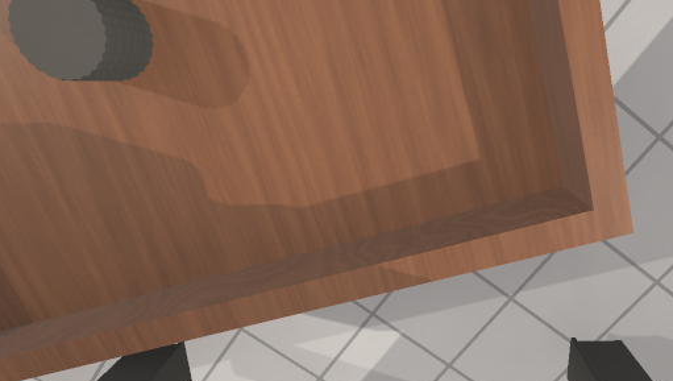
### Can you measure the cap near (79, 29) to the point at (619, 79)?
3.9 inches

### Depth reading at the cap near (79, 29)?
3.3 inches

### Find the real distance, not the image one, between the point at (603, 11) and the point at (242, 369).
4.5 inches

### Give me the direct distance from the point at (123, 224) to the point at (452, 307).
3.0 inches

### Tell me the distance between the point at (345, 73) and the point at (53, 264).
3.2 inches

### What's the depth of the point at (53, 264) in this frame?
4.5 inches

### Camera-to-point at (603, 11) range?
3.1 inches

### The point at (452, 307) — depth?
3.9 inches

